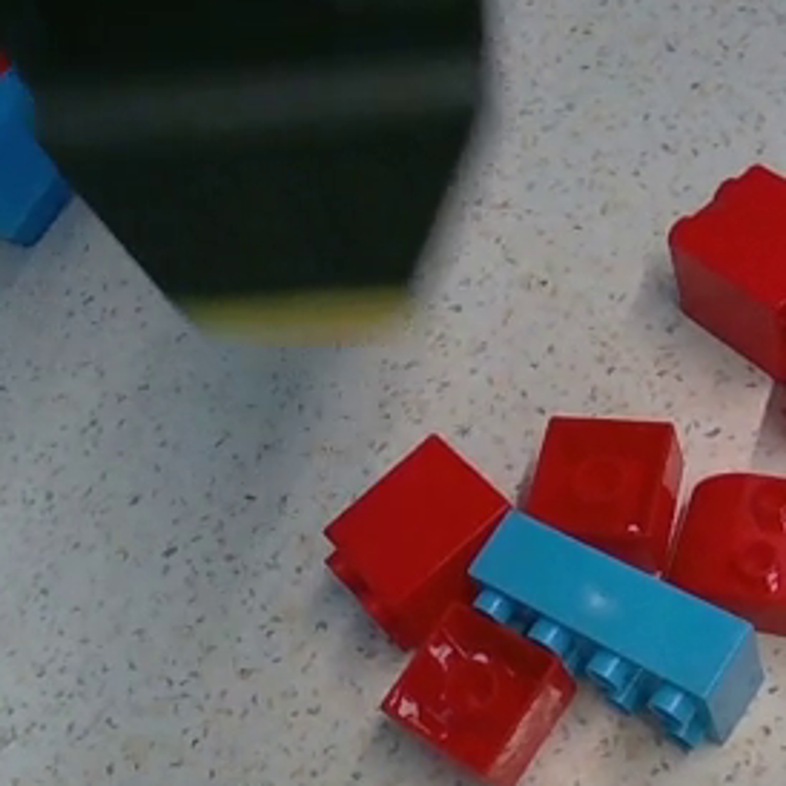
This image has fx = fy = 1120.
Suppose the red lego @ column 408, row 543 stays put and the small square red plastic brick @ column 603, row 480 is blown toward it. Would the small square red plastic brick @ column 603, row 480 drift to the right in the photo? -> No
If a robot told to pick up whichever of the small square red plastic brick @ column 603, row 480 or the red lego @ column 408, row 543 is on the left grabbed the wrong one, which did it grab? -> The small square red plastic brick
